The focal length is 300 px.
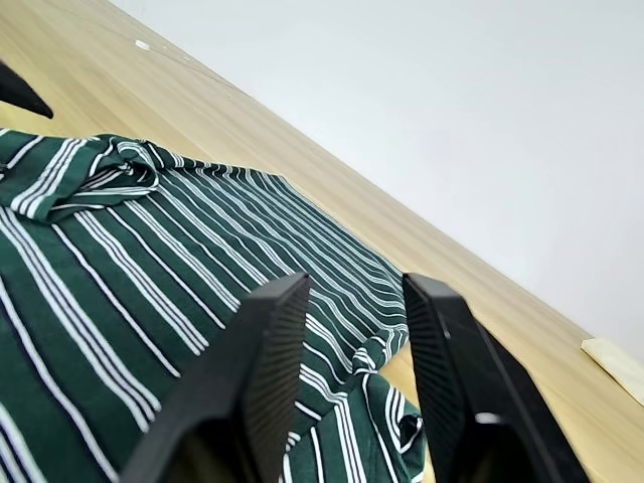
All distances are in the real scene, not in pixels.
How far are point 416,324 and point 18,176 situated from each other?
10.98 inches

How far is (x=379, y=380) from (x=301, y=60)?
2.432 feet

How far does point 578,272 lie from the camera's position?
0.60 metres

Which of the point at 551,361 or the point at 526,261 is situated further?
the point at 526,261

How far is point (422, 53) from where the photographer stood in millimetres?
613

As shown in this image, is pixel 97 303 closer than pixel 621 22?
Yes

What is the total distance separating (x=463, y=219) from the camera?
0.66 meters

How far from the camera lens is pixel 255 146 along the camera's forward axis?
53.7cm

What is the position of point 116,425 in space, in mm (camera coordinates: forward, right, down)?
(138, -97, 76)

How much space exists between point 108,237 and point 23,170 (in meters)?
0.07

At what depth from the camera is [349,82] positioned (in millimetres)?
681

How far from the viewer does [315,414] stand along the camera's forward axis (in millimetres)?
189

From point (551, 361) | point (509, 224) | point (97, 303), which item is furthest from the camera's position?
point (509, 224)

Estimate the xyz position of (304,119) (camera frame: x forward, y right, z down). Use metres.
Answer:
(0.740, -0.064, -0.337)

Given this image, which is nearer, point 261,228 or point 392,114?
point 261,228

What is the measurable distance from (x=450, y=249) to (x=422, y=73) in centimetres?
36.0

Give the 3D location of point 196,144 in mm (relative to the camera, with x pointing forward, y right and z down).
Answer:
(425, -186, -159)

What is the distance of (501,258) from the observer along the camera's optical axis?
64.6cm

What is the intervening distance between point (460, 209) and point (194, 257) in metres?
0.57

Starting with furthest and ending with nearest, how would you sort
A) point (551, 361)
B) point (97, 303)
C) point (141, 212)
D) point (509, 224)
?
point (509, 224), point (551, 361), point (141, 212), point (97, 303)

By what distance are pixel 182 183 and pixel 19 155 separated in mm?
123

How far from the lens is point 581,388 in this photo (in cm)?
40.2

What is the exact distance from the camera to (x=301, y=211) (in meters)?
0.42
